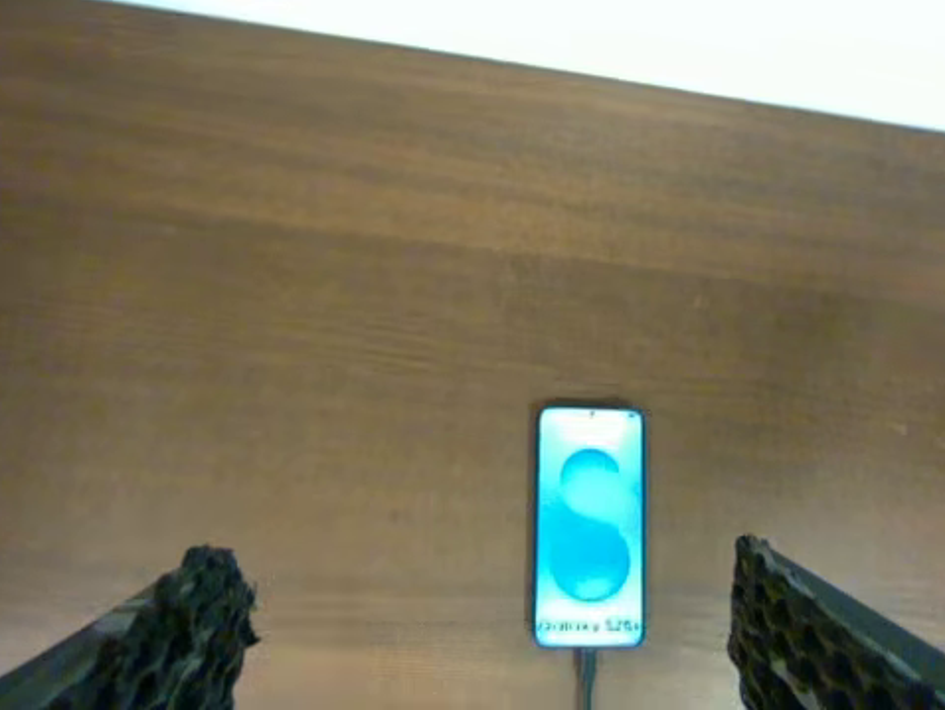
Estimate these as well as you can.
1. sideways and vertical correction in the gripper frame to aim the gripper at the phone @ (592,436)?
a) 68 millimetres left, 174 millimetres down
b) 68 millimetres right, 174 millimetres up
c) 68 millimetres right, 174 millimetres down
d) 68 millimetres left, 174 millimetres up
c
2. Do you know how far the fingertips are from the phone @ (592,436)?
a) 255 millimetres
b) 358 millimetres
b
